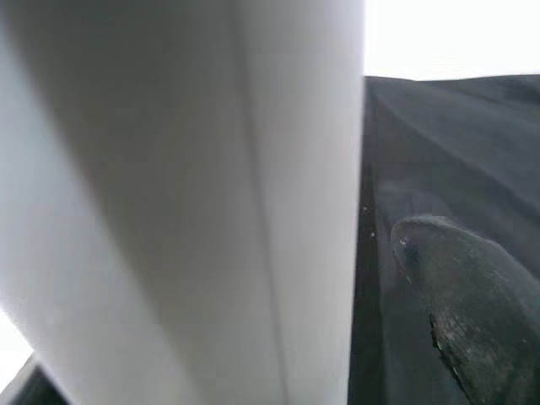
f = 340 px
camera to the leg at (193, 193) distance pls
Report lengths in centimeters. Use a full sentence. Seen from the camera, the leg at (193, 193) lies at a depth of 3.6 centimeters.
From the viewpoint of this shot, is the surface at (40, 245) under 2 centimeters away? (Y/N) N
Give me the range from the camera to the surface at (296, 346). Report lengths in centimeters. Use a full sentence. The distance from the camera to the surface at (296, 346) comes out to 7.6 centimeters.
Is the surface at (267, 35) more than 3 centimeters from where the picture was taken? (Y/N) Y
